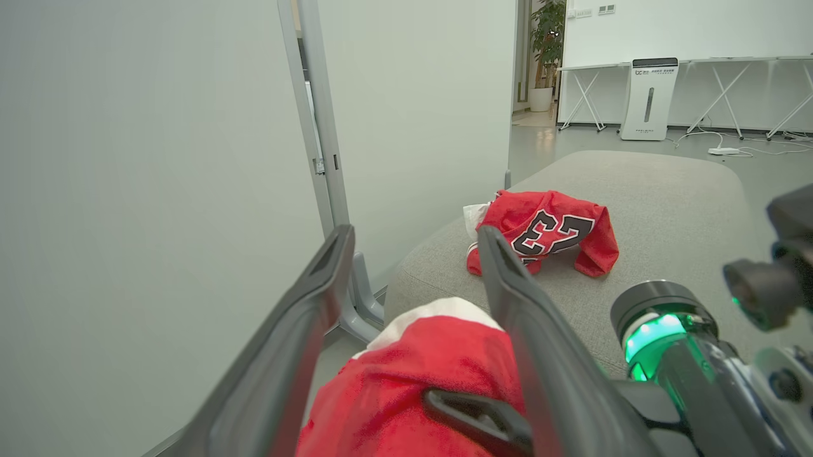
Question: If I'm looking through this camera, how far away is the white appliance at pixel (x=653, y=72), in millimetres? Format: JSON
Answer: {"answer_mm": 2351}

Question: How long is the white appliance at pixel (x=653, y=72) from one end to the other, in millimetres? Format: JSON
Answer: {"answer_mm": 629}

